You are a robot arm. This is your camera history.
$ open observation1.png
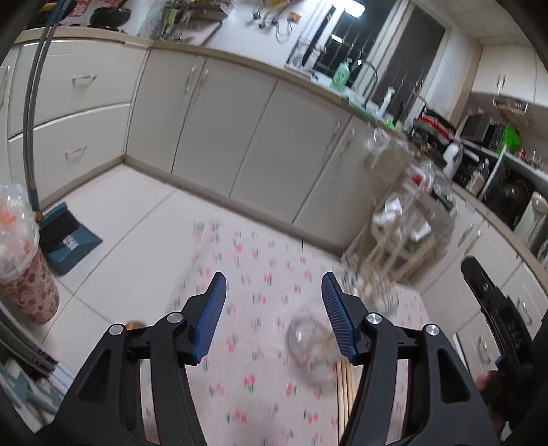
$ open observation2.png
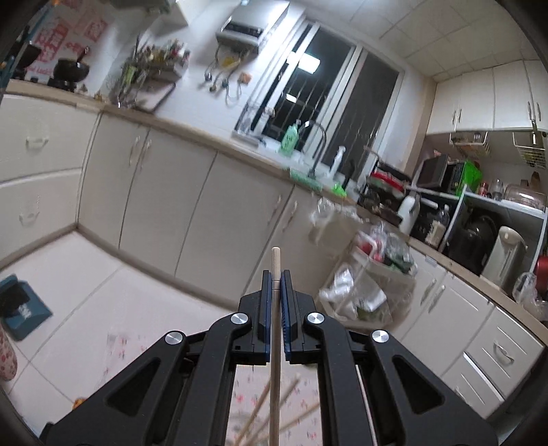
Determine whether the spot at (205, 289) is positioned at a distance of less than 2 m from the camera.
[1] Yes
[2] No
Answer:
1
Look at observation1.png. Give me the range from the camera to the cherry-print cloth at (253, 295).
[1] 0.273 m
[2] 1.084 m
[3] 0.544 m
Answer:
1
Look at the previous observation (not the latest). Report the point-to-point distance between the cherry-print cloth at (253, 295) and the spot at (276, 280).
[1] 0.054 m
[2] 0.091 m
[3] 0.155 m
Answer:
1
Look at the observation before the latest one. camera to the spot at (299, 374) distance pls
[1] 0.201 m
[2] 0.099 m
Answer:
1
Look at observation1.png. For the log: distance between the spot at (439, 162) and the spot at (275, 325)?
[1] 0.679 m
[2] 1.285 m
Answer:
2
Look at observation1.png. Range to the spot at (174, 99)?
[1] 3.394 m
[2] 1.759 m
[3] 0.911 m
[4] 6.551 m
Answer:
3
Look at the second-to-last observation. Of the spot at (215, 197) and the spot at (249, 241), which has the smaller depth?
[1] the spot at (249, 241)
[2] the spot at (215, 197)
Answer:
1
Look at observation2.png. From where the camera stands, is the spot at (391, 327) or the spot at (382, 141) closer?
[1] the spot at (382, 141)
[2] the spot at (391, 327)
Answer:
2
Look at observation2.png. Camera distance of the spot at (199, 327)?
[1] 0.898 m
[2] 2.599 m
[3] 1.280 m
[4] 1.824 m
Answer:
1
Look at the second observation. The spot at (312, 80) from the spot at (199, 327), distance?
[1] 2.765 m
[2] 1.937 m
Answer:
2
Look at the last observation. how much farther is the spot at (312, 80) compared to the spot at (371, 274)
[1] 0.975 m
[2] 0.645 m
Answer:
2
